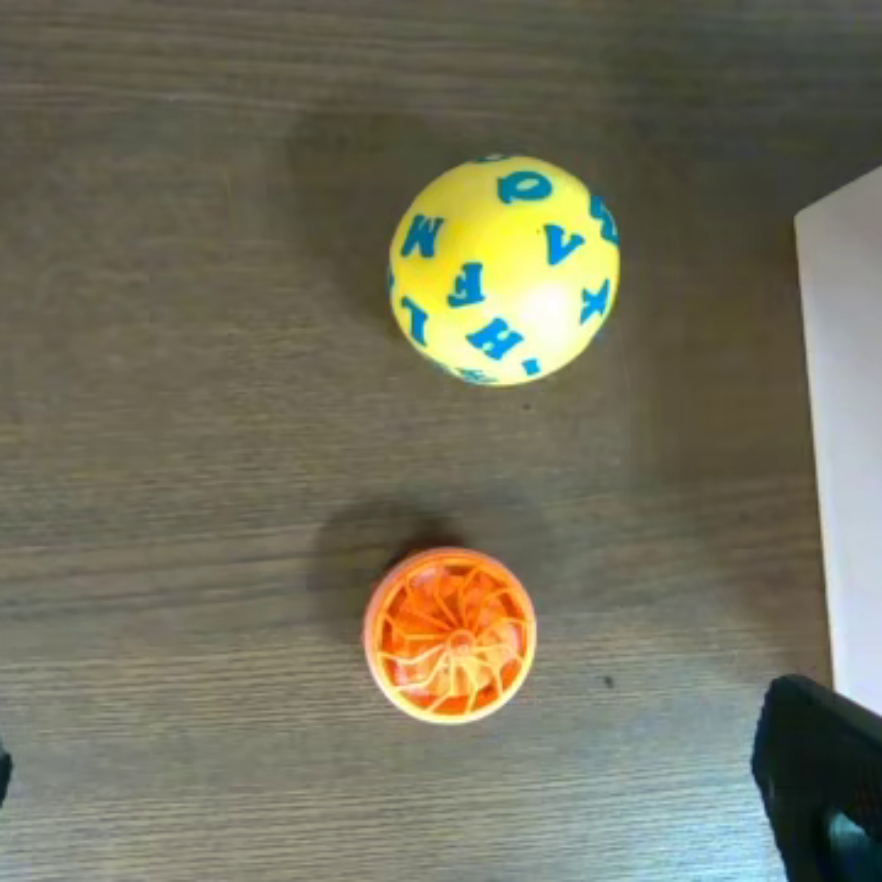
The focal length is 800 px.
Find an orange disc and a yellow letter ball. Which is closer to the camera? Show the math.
Orange disc: at (447, 621), depth: about 23.3 cm
Yellow letter ball: at (508, 233), depth: about 20.5 cm
Compare the depths: 20.5 < 23.3
Answer: yellow letter ball
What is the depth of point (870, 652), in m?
0.258
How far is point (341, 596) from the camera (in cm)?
25.7
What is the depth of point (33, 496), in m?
0.248
